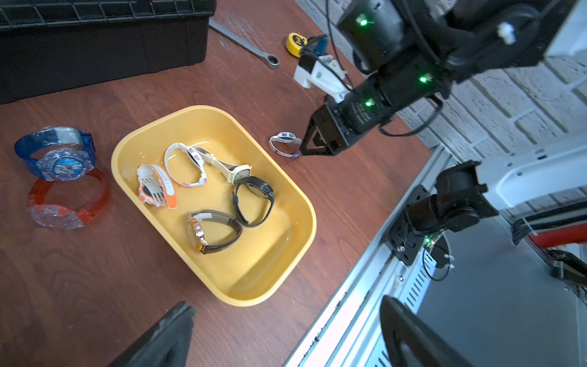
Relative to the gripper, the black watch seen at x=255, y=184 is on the left.
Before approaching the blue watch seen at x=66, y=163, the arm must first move twenty-five centimetres to the left and one centimetre up.
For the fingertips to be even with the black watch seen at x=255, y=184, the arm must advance twenty-one centimetres.
